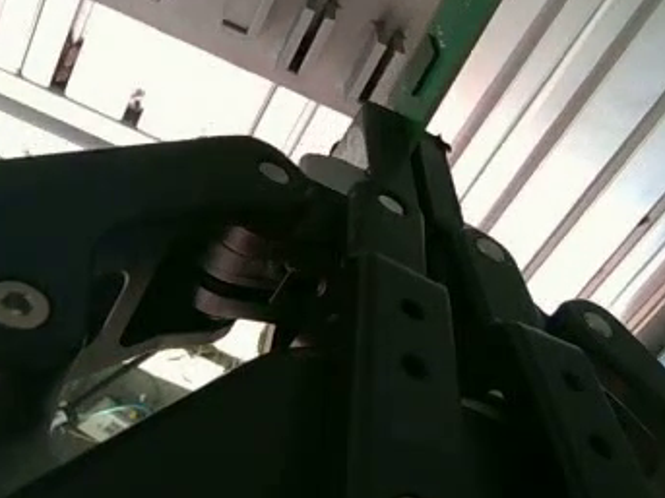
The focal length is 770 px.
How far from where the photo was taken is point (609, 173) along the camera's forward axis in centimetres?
41.1

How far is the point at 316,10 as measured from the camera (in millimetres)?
350

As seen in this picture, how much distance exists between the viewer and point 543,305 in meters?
0.461

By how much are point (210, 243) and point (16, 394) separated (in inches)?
1.71

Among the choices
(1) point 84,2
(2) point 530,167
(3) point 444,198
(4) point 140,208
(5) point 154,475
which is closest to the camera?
(5) point 154,475

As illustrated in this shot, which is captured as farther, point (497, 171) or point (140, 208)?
point (497, 171)

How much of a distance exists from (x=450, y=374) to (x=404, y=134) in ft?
0.250

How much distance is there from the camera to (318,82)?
377 millimetres

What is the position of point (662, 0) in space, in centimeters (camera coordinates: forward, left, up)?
(35.6, -15.7, 11.8)

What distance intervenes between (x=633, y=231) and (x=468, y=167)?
10.6 cm

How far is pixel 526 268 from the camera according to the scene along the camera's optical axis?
1.476 ft

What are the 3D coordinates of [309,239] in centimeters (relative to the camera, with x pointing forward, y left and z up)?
(11.7, 0.3, 0.2)

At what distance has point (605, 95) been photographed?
384 mm

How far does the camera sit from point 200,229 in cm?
10.6

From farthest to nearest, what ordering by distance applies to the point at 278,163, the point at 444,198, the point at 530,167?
the point at 530,167
the point at 444,198
the point at 278,163

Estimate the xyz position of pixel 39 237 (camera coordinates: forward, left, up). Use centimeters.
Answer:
(8.4, 3.2, 0.1)

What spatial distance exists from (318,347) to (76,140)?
34.6 cm

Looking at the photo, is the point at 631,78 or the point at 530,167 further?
the point at 530,167

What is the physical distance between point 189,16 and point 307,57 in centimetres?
6.2

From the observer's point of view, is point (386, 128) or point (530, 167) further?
point (530, 167)

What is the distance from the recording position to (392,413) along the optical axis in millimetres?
78

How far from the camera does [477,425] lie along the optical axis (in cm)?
9.4

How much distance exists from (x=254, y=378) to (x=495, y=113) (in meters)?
0.332
